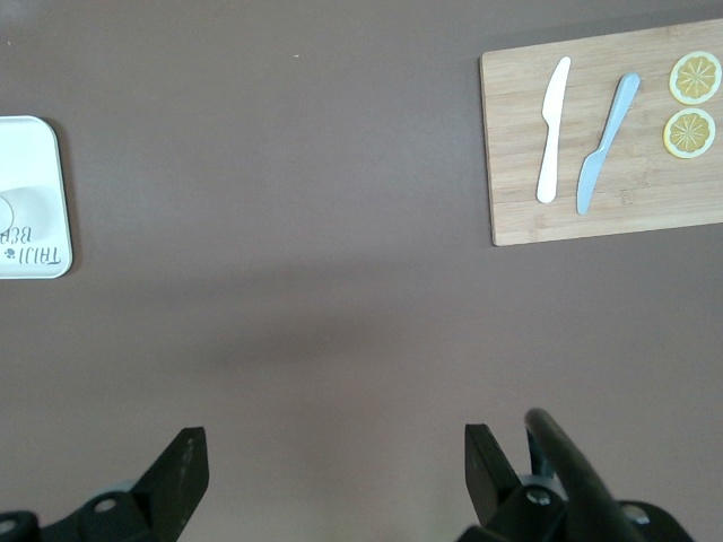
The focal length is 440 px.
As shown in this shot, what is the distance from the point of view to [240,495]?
25.97 inches

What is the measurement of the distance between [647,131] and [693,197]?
0.333ft

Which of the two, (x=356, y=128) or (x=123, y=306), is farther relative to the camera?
(x=123, y=306)

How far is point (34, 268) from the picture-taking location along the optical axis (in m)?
0.620

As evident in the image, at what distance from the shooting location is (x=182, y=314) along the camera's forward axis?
62.0 centimetres

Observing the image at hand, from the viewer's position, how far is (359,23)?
54.4 cm

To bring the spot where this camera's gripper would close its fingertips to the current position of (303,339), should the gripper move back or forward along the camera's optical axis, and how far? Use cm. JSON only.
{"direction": "forward", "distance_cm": 45.0}

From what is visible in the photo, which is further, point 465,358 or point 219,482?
point 219,482

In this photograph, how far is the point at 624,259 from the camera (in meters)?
0.569

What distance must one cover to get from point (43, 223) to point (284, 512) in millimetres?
547

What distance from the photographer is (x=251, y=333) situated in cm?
61.8

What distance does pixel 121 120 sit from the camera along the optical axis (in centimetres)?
58.1

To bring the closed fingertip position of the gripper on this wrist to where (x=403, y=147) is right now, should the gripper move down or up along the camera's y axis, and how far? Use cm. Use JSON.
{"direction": "up", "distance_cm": 22.2}

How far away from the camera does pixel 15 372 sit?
651 millimetres

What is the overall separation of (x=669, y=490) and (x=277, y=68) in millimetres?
792

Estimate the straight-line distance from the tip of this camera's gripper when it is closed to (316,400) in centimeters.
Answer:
48.3

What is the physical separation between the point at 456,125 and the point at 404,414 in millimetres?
400

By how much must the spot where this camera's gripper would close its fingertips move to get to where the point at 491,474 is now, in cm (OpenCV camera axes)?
(4.5, -0.6, -4.8)

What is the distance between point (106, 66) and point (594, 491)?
2.279 ft

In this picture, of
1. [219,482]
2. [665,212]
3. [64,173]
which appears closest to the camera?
[665,212]

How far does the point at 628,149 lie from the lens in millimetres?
537

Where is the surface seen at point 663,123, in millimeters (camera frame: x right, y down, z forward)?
(366, -182, 529)

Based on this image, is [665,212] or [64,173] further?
[64,173]

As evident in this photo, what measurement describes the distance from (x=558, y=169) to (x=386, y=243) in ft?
0.772

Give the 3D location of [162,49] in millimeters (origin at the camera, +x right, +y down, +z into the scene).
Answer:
(-263, -291, 563)

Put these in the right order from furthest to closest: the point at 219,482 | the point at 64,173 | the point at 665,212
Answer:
the point at 219,482 → the point at 64,173 → the point at 665,212

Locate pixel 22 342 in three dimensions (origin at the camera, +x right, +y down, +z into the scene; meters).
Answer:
(-0.509, 0.104, 0.643)
